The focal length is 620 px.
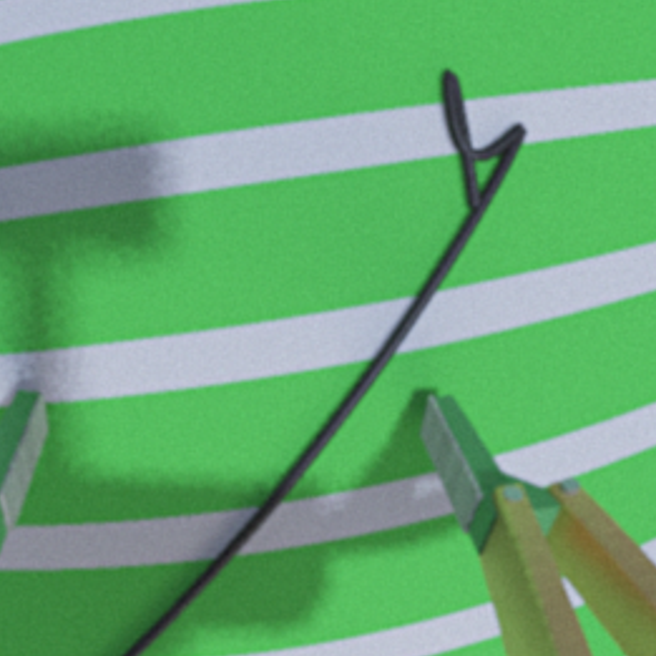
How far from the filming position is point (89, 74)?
5.86 inches

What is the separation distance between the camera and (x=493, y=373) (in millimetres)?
178

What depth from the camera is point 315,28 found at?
6.24 inches

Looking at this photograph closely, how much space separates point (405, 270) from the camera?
17.0 centimetres

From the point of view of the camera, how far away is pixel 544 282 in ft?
0.584

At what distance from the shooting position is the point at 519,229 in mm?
175

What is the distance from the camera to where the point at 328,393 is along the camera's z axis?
17.0cm

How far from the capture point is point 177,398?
163 millimetres
